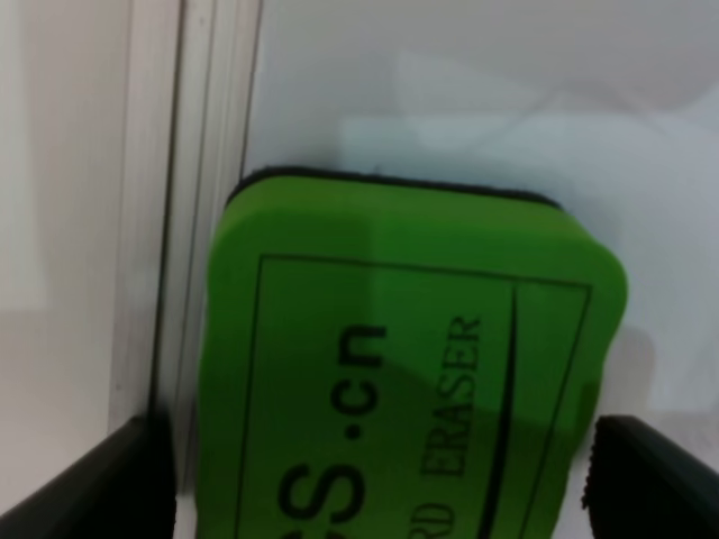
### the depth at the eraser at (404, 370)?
0.091 meters.

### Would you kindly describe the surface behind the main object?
It is a smooth, glossy, whitish surface with soft reflections, bordered by a pale ridged strip on the left.

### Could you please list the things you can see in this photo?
I can see a green board eraser with dark lettering, a glossy white surface, a pale ridged strip, and dark gripper tips at the lower corners.

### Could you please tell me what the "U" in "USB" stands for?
Universal

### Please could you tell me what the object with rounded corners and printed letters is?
A board eraser

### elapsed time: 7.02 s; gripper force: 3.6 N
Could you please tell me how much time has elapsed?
The elapsed time is 7.02 s.

